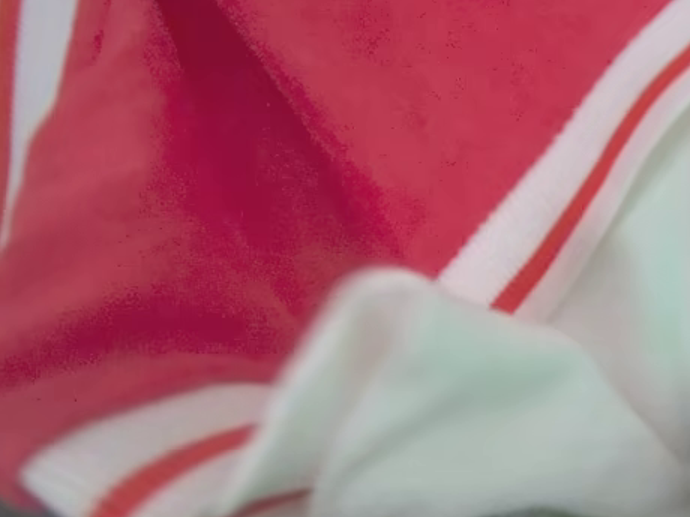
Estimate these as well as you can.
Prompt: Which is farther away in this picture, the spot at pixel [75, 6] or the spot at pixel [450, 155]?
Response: spot at pixel [75, 6]

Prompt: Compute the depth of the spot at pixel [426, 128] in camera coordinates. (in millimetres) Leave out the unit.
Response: 119

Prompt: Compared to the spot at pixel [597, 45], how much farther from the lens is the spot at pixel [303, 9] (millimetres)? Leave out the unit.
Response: 25

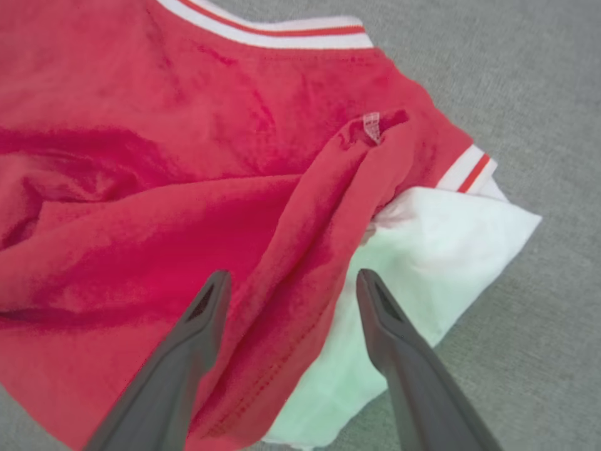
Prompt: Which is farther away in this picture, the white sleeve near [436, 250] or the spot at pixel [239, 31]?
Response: spot at pixel [239, 31]

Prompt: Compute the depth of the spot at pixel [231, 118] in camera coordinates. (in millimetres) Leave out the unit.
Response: 147

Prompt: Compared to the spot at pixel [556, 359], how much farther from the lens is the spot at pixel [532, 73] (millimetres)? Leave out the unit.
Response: 23

